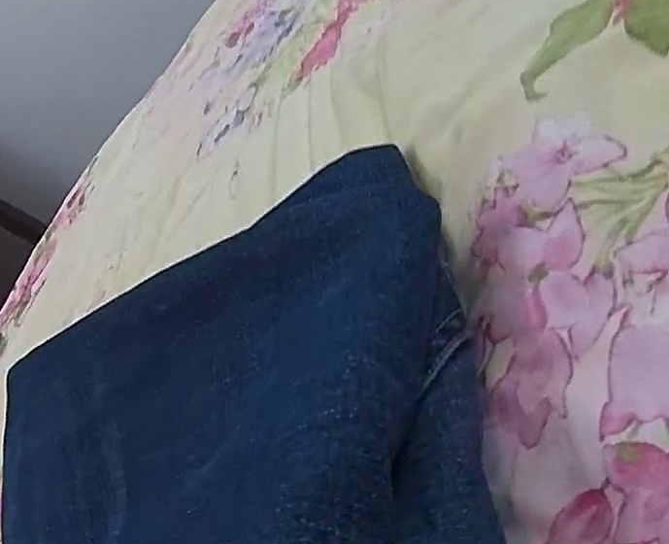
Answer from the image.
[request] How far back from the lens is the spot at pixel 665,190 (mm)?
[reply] Its depth is about 180 millimetres.
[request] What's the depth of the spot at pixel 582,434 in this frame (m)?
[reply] Depth: 0.158 metres.
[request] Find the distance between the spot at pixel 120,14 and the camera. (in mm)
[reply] Close to 2093 millimetres.
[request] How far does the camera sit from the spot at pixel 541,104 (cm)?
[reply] That's 24.2 centimetres.
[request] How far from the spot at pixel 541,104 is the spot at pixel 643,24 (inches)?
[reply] Roughly 1.8 inches in a straight line.
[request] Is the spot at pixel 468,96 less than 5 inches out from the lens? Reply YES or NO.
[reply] NO
